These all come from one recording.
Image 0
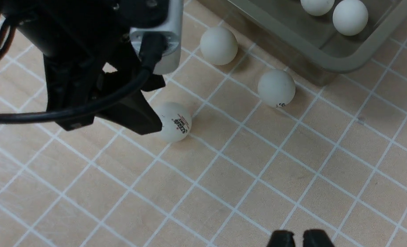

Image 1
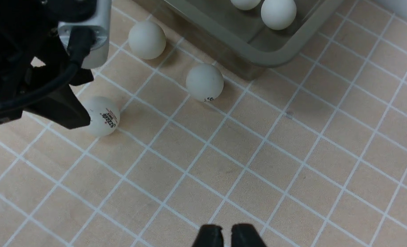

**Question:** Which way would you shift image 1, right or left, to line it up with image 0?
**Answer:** right

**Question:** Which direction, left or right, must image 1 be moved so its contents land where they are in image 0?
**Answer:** right

